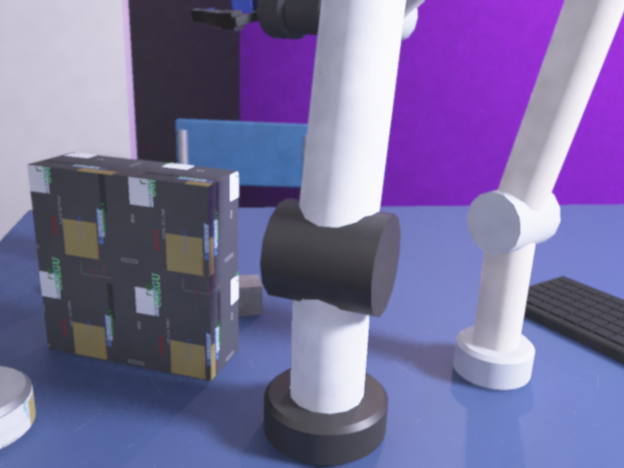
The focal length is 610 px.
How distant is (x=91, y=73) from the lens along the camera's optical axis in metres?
2.438

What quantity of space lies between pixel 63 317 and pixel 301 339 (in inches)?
10.62

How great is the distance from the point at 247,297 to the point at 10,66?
6.957ft

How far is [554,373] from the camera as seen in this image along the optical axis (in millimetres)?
602

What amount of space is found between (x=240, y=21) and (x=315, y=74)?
380mm

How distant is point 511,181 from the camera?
522 mm

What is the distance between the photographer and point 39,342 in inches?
25.00

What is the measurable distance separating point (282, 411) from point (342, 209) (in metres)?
0.167

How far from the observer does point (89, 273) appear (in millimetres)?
577

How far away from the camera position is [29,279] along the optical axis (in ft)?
2.562

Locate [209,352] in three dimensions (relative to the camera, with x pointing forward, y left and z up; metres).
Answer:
(0.563, 0.093, -0.108)

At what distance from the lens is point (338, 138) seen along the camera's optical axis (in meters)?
0.422

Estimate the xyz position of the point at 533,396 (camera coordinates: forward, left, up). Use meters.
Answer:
(0.562, -0.207, -0.152)

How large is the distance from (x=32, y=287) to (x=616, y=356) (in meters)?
0.674

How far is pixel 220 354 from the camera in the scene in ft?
1.919

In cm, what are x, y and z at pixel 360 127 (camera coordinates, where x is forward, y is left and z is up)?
(42.1, -3.4, 7.3)

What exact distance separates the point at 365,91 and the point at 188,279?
0.781 feet

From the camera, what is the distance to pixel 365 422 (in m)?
0.465
